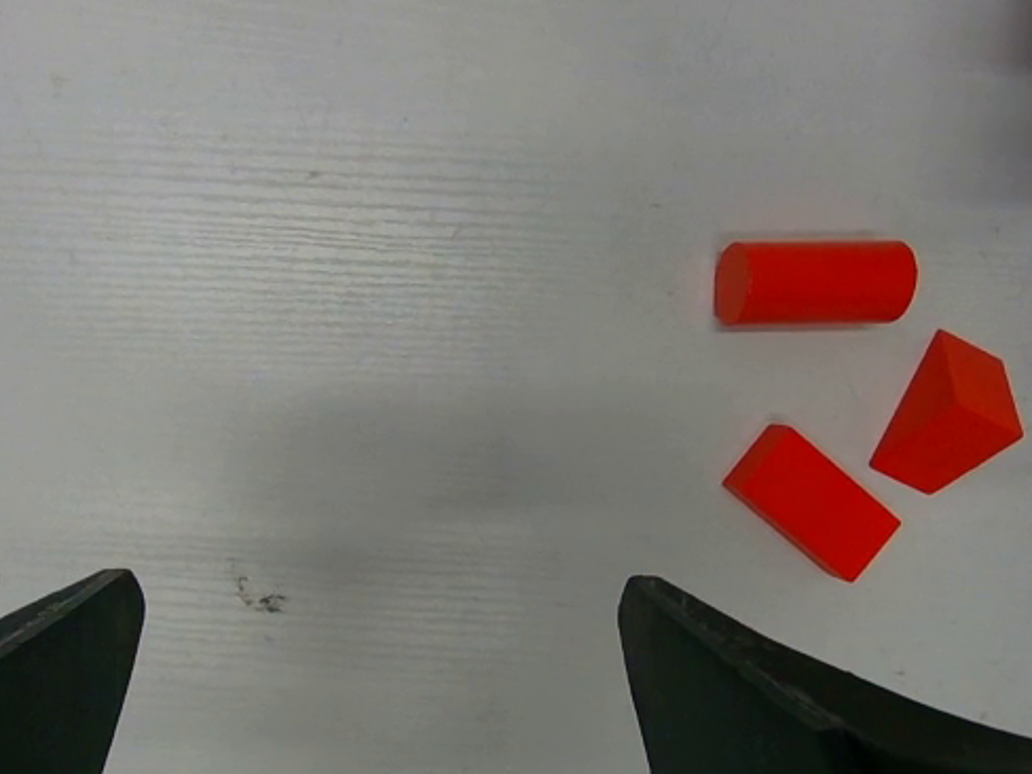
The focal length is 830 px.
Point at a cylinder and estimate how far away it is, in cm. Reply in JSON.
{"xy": [815, 284], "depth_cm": 23.1}
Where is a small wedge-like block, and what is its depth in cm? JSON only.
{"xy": [811, 500], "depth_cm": 25.4}
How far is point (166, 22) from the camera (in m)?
0.231
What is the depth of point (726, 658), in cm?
10.2
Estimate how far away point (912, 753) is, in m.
0.069
